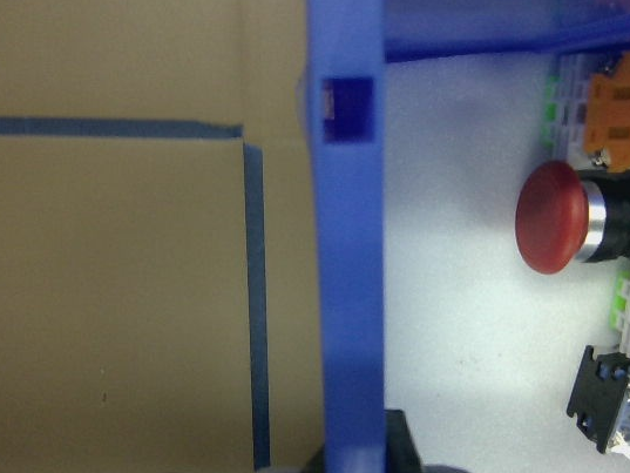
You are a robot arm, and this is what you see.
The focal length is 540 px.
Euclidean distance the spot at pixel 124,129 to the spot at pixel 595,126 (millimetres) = 233
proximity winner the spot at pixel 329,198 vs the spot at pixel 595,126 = spot at pixel 329,198
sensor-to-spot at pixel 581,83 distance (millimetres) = 245
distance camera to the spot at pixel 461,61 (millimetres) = 262
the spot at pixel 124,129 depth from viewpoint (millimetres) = 293
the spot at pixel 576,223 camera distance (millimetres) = 240
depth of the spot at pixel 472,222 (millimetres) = 284
